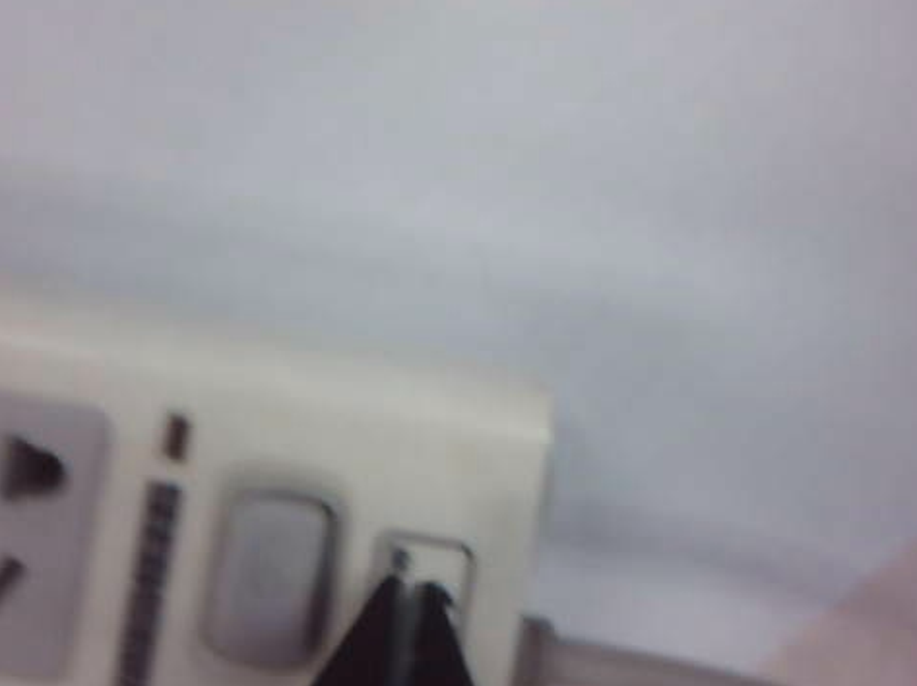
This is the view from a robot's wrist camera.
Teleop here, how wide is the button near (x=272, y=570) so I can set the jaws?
0.014 m
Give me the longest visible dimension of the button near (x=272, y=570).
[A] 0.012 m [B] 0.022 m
B
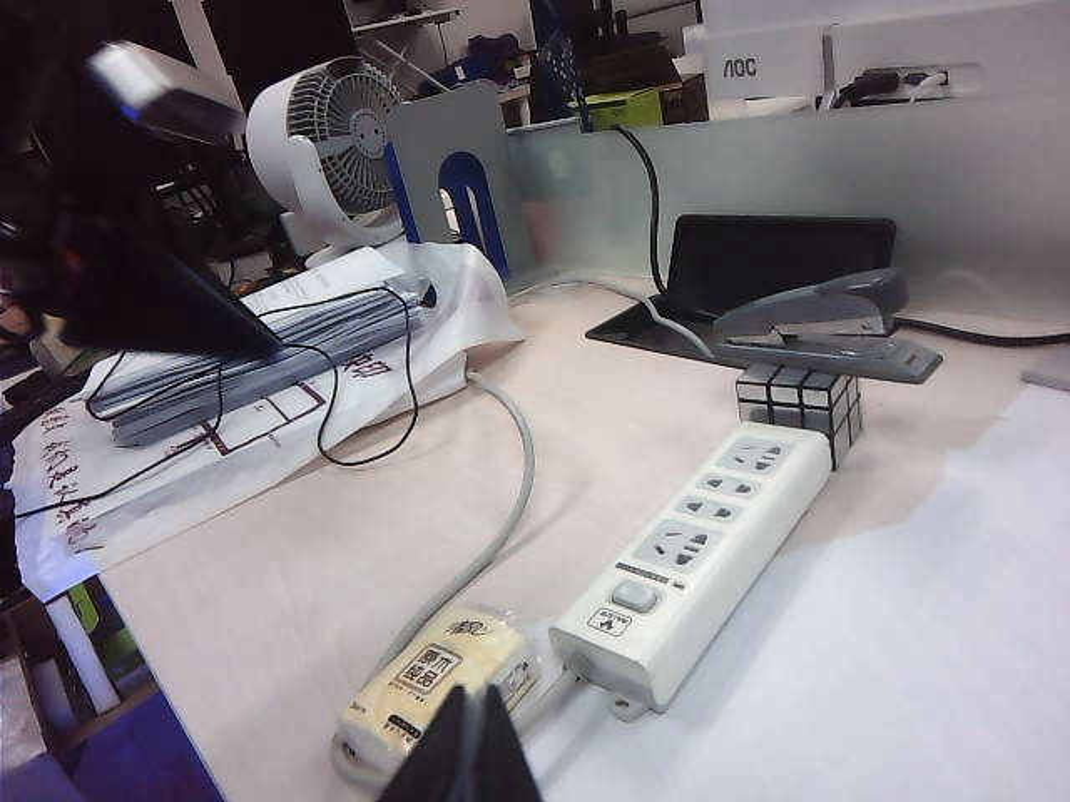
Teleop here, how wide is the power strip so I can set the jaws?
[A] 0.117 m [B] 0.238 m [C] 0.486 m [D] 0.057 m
D
